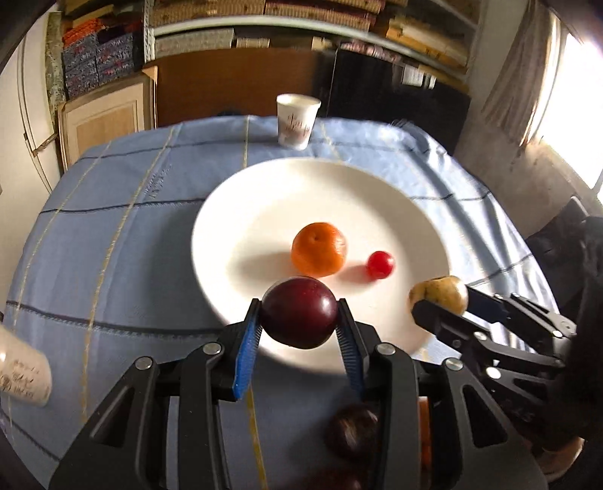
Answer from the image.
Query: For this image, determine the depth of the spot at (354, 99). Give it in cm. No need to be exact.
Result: Approximately 97 centimetres
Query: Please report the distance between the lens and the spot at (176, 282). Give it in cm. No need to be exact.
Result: Approximately 19 centimetres
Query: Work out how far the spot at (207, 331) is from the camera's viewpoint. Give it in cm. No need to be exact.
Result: Approximately 17 centimetres
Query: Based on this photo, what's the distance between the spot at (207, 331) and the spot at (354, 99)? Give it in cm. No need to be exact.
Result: Approximately 120 centimetres
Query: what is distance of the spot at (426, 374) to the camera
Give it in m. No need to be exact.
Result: Approximately 0.07 metres
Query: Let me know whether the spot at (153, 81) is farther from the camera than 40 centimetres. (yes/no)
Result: Yes
